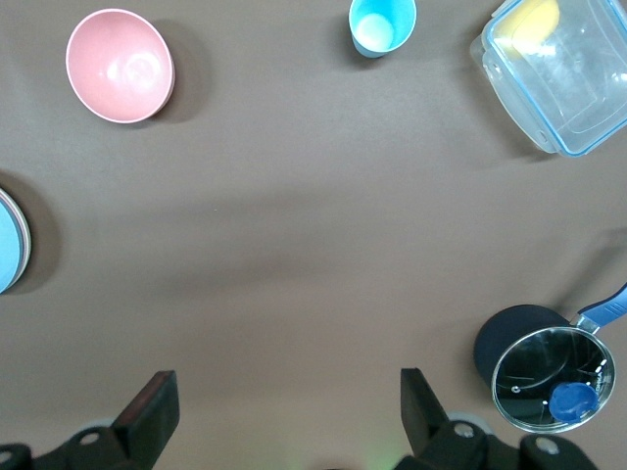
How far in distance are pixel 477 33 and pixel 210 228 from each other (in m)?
0.47

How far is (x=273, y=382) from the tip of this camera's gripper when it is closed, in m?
0.52

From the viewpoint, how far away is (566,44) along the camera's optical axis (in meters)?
0.47

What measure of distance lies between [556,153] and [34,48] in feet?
2.48

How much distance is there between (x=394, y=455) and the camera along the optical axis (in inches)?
26.51

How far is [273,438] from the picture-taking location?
0.67 m

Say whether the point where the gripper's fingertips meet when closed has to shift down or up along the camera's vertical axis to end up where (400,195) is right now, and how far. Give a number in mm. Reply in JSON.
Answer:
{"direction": "up", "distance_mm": 121}

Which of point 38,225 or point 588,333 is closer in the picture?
point 588,333

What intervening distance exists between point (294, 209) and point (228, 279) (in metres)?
0.15

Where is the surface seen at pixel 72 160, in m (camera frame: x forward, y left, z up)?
(0.564, 0.366, 0.115)

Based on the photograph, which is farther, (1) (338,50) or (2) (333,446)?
(2) (333,446)

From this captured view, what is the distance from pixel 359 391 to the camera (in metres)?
0.64

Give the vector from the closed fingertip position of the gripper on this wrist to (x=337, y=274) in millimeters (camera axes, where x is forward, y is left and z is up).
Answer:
(430, -44, 0)

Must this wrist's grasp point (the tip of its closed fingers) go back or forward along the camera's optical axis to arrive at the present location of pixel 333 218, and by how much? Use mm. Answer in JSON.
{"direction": "forward", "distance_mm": 410}

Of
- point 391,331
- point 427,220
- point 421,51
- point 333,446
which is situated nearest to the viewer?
point 421,51

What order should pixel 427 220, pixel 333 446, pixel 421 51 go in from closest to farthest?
pixel 421 51 < pixel 427 220 < pixel 333 446

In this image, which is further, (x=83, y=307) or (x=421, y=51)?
(x=83, y=307)

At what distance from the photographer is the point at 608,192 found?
55.2 centimetres

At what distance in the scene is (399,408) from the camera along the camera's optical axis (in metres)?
0.65

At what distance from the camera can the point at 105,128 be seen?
552mm

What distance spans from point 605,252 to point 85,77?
0.79 m

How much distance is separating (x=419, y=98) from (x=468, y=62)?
80 millimetres

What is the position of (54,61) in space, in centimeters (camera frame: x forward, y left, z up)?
(53.2, 37.0, 24.9)

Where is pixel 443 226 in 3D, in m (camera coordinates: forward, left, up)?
(0.572, -0.192, 0.015)

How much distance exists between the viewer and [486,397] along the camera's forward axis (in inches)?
25.18

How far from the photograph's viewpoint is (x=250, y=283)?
60.2 centimetres

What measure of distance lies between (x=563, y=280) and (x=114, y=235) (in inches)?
27.82
